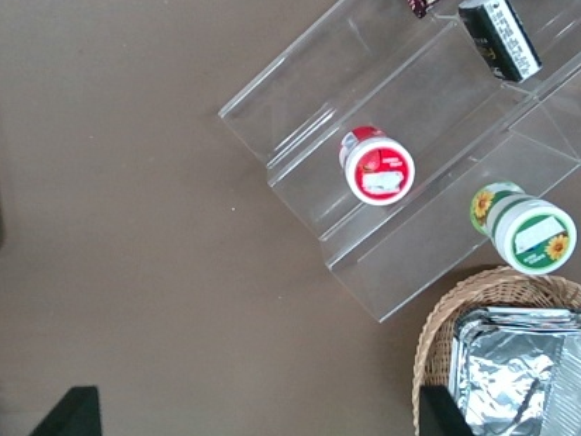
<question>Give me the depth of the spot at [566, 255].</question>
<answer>Around 38.1 cm.</answer>
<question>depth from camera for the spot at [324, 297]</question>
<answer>Around 65.2 cm.</answer>
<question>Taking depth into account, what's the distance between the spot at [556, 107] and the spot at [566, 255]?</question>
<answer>Around 20.4 cm.</answer>
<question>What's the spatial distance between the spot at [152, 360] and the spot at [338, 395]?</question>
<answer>Around 22.9 cm.</answer>
